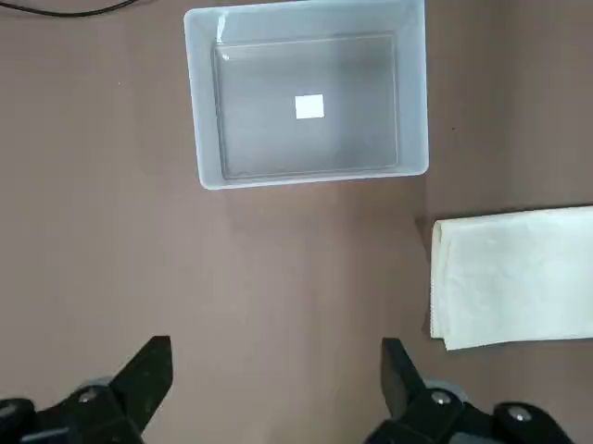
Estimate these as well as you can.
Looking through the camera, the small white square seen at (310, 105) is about 590 mm away.
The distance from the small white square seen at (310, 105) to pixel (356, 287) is 317 mm.
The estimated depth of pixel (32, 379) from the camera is 649 mm.
